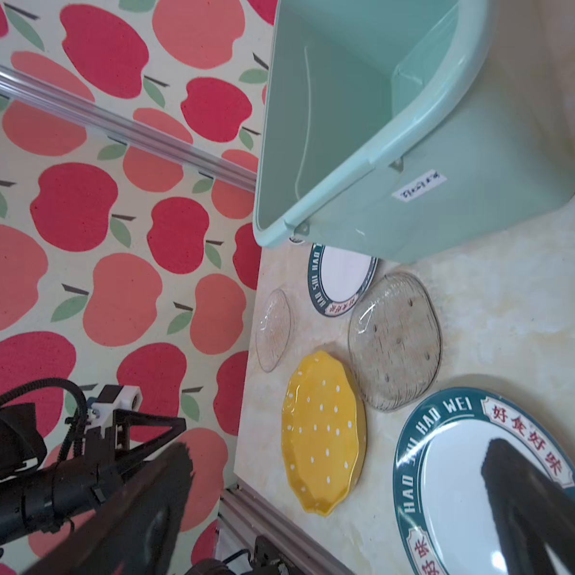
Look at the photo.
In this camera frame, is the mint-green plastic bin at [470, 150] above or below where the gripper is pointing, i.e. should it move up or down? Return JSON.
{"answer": "up"}
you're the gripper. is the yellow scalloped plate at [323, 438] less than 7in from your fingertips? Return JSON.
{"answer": false}
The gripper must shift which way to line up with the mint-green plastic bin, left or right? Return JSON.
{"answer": "right"}
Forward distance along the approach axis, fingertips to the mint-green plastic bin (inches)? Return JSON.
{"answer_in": 6.0}
